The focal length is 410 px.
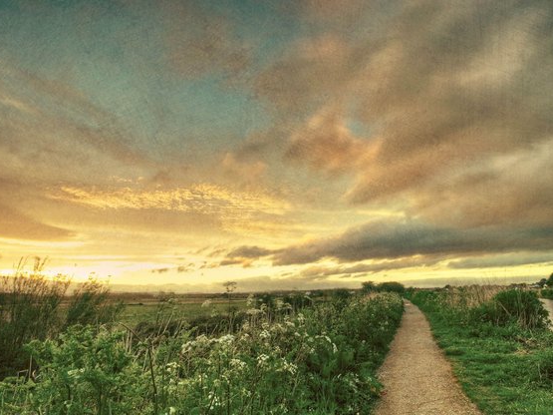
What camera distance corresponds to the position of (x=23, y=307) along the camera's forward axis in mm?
10601

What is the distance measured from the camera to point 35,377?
4.11 metres

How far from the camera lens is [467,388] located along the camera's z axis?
27.7 ft

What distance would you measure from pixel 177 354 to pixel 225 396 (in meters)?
1.26

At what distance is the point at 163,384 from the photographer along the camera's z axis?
13.6 feet

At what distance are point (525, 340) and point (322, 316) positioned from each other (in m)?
6.29

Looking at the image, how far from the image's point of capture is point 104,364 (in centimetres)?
340

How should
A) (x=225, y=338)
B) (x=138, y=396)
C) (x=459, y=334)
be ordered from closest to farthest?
(x=138, y=396) < (x=225, y=338) < (x=459, y=334)

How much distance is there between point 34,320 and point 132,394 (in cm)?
840

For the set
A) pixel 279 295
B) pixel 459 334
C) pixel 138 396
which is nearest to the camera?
pixel 138 396

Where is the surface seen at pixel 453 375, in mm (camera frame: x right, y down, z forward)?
(4358, 4133, 9773)

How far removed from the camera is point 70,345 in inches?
133

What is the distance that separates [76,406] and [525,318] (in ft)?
53.6

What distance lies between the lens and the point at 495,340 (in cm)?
1285

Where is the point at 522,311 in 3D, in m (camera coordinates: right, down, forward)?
(9.51, 4.04, 15.27)

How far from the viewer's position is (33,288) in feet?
36.0

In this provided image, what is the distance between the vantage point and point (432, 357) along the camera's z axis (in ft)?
40.0

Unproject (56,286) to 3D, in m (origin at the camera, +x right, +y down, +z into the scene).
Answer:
(-6.09, 2.22, 11.52)

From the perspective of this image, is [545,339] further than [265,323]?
Yes

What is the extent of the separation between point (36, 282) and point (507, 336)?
48.0ft

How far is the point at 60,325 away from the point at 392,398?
9079mm

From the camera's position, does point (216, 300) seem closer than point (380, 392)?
Yes
